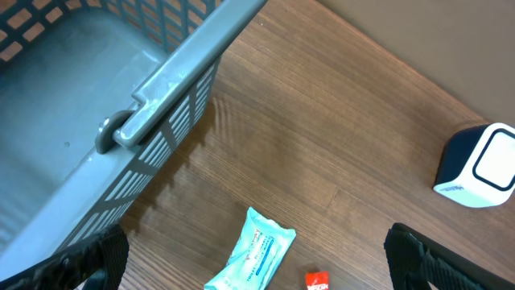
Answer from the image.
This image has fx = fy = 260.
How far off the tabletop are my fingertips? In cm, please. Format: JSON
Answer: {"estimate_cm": 29.5}
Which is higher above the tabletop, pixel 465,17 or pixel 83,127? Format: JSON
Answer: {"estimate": "pixel 465,17"}
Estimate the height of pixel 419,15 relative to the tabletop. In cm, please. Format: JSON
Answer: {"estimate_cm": 8.7}
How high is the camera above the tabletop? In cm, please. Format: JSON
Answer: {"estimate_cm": 39.4}
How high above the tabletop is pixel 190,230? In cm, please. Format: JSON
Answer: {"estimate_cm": 0.0}
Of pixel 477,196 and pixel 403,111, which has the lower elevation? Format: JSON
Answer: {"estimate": "pixel 403,111"}
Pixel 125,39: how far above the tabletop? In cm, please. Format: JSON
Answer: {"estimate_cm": 3.1}
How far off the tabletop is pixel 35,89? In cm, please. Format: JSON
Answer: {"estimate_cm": 2.9}
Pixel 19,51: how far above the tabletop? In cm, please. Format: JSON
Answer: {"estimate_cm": 3.7}
